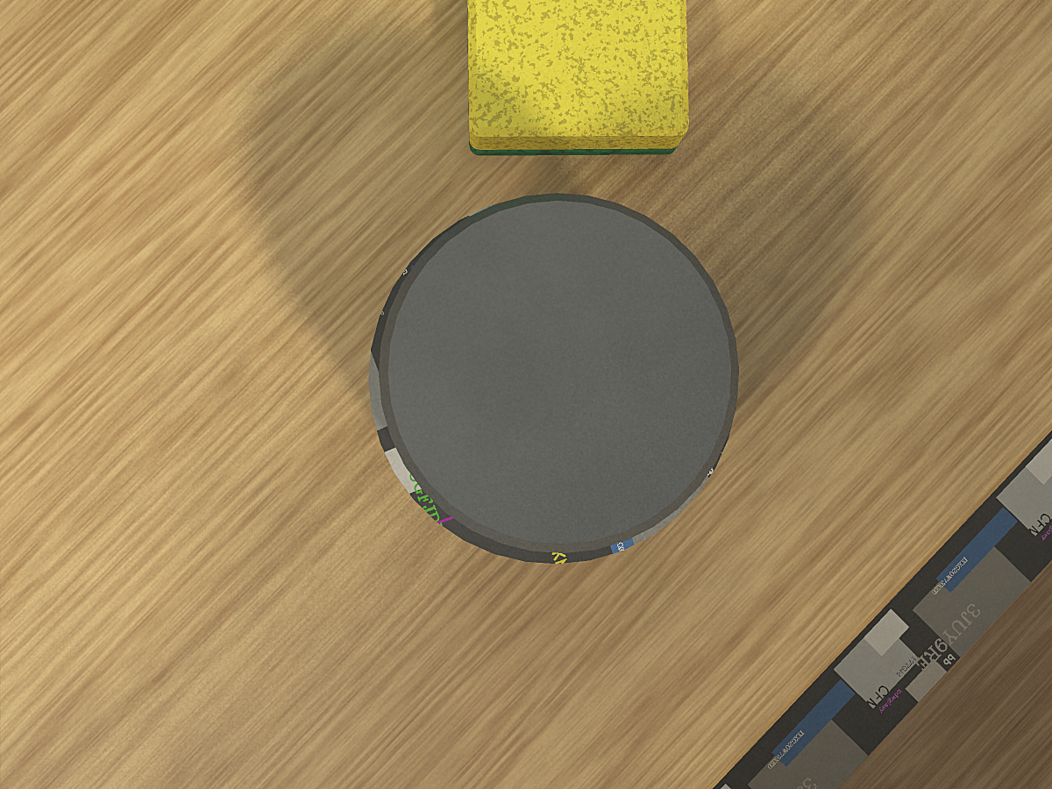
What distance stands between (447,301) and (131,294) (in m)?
0.13

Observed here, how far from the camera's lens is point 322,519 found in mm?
382

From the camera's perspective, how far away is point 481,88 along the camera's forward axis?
36.6 centimetres

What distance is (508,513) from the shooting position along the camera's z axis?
289mm

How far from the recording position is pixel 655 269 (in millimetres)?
294

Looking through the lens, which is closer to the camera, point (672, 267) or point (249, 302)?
point (672, 267)

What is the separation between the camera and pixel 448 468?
0.29 m

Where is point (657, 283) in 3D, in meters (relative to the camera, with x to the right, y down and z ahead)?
(0.027, -0.023, 0.293)

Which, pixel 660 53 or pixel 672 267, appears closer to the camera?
pixel 672 267

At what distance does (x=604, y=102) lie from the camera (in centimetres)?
36.7

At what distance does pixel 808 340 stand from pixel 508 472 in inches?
5.22

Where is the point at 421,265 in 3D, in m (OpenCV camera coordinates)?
(-0.021, -0.026, 0.292)

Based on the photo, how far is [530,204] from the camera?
0.29 metres

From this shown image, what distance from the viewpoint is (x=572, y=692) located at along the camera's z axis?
38.2 cm

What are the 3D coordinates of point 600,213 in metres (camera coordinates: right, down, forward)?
(0.015, -0.037, 0.294)

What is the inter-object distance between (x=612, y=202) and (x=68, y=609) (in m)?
0.19

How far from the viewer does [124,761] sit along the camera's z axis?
1.233 feet

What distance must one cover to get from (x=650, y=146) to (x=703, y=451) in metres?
0.12

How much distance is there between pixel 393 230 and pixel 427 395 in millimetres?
108

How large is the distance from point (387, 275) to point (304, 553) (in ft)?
0.26
